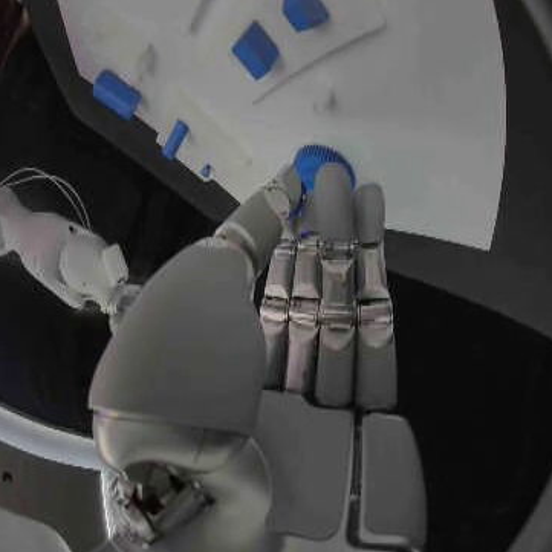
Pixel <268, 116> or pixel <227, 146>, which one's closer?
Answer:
pixel <268, 116>
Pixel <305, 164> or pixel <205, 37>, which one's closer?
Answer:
pixel <205, 37>
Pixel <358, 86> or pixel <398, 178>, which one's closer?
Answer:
pixel <358, 86>
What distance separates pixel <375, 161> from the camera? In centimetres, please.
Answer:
14.4
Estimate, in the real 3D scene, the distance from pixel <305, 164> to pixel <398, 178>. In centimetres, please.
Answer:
8.0
